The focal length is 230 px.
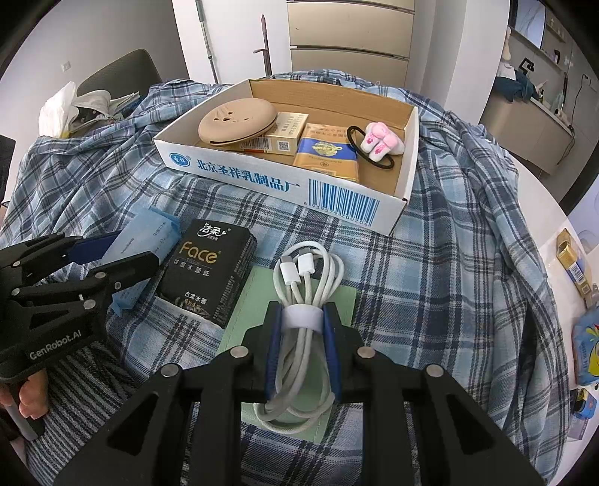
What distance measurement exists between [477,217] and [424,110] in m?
0.173

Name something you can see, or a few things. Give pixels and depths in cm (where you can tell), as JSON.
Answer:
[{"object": "coiled white cable", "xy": [307, 295]}, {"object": "cardboard box", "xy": [285, 187], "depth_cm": 16.5}]

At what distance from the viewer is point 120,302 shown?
0.392 feet

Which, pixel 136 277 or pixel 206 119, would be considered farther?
pixel 206 119

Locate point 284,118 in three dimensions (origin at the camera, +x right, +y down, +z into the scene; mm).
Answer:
(-15, -139, 215)

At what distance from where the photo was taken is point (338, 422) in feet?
0.323

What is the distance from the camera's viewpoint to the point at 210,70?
1.211 m

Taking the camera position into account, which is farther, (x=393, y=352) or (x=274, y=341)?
(x=393, y=352)

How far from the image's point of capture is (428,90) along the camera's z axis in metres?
0.988

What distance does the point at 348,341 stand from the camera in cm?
8.7

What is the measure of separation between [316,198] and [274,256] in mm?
51

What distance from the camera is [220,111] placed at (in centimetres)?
20.3

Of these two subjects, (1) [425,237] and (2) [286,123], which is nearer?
(1) [425,237]

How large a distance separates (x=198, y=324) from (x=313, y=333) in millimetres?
77

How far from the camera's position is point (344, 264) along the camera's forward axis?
0.501ft

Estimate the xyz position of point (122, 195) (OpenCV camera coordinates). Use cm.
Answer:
(-20.4, -6.3, 20.4)

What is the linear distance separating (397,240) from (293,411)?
13.5 centimetres

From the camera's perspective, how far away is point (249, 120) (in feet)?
0.616
